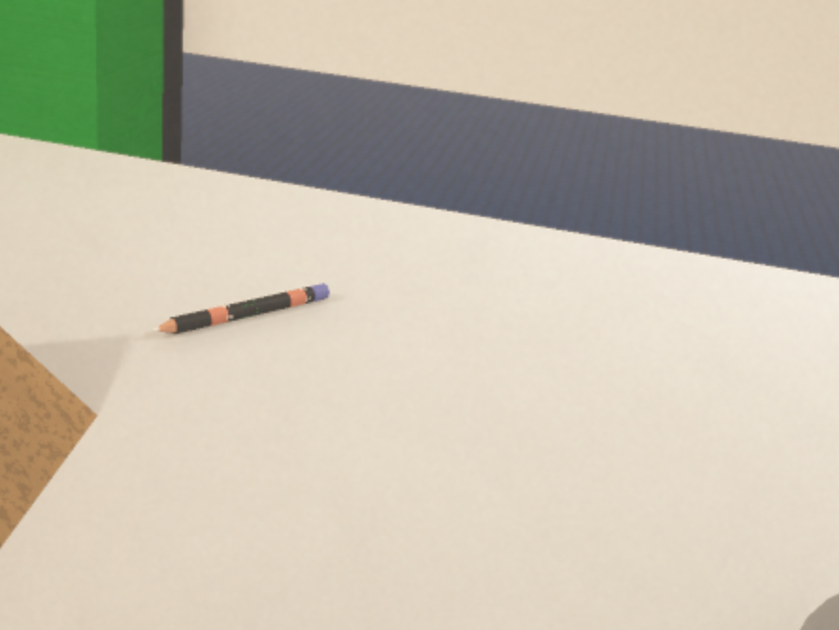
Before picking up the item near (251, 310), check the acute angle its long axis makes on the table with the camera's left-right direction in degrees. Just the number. 39
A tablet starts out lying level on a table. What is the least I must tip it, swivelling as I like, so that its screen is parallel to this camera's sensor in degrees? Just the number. 64
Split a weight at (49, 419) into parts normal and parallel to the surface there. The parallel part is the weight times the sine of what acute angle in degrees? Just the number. 41
